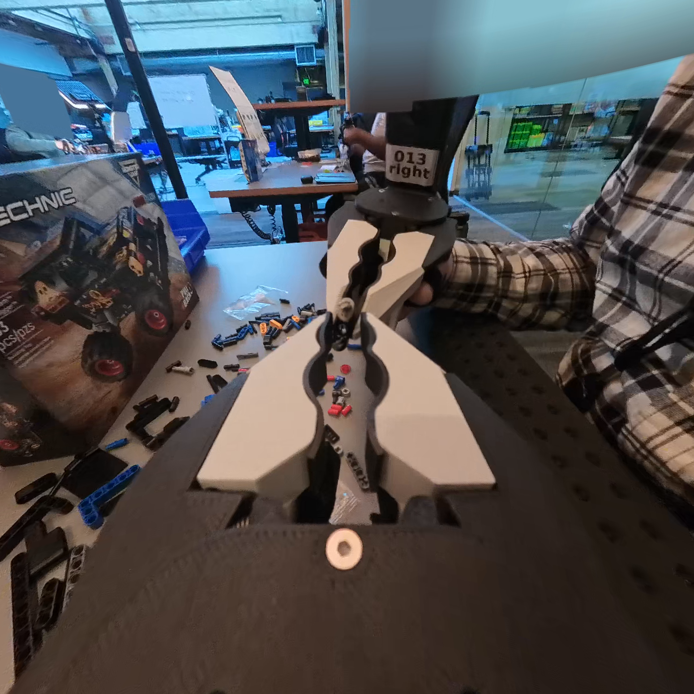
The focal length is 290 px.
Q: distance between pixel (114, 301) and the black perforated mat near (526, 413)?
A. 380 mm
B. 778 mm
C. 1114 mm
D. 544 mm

A.

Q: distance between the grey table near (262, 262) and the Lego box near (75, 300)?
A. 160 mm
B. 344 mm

B.

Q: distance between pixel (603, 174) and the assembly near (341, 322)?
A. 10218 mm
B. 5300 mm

B.

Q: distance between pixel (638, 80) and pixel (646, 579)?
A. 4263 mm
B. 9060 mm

A.

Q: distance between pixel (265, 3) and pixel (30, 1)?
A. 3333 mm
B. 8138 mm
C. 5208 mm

A.

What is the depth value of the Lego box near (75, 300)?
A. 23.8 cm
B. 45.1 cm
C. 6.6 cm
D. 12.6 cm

A.

